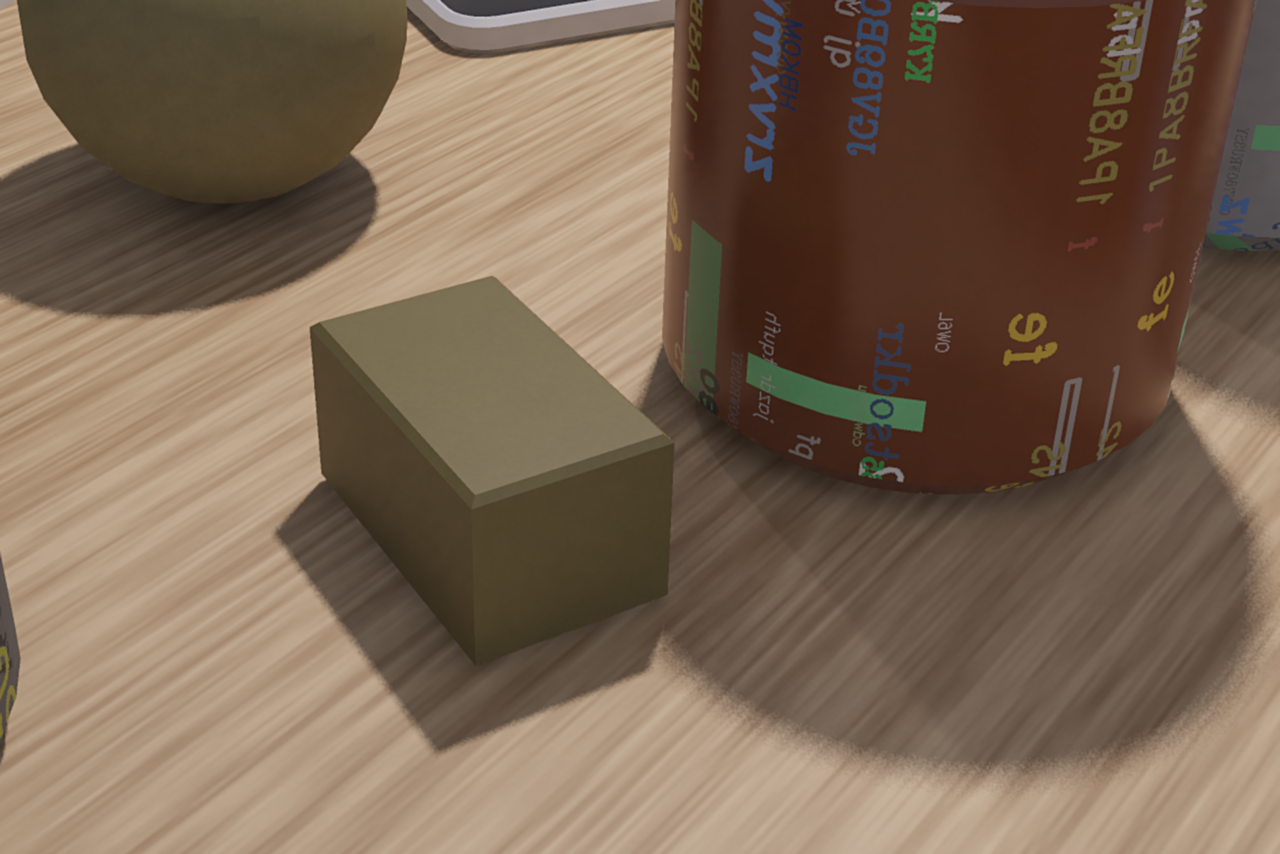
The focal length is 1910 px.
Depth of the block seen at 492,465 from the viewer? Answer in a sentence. The camera is separated from the block seen at 492,465 by 235 millimetres.
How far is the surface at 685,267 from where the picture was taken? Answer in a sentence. From the lens, the surface at 685,267 is about 280 millimetres away.
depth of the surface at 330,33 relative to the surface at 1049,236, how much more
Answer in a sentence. Behind the surface at 1049,236, at a greater camera distance, sits the surface at 330,33, by 65 millimetres.
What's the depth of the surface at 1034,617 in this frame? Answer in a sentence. From where the picture was taken, the surface at 1034,617 is about 256 millimetres away.
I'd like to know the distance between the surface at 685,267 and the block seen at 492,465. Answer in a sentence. The actual distance between the surface at 685,267 and the block seen at 492,465 is close to 59 millimetres.
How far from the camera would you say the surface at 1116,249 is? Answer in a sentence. The distance from the camera to the surface at 1116,249 is 255 millimetres.
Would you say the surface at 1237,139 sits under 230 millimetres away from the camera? No
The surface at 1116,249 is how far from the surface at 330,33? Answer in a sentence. From the surface at 330,33 to the surface at 1116,249 it is 135 millimetres.
